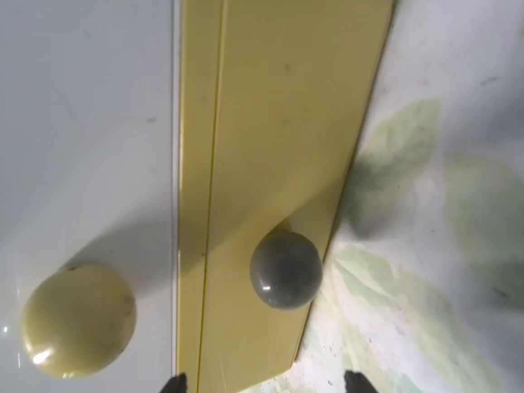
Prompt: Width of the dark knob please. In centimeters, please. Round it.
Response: 3

